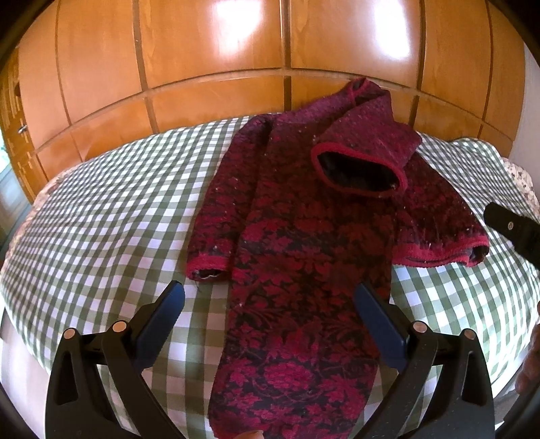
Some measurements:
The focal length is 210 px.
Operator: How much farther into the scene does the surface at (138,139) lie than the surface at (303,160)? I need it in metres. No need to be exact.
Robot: 0.25
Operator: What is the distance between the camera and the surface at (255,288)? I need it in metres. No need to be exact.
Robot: 0.14
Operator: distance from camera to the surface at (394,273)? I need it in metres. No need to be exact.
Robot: 0.17
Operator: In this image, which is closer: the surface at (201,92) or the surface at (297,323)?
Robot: surface at (297,323)
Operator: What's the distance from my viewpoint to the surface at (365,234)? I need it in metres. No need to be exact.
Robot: 0.17
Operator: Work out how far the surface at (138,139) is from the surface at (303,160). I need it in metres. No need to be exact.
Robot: 0.54
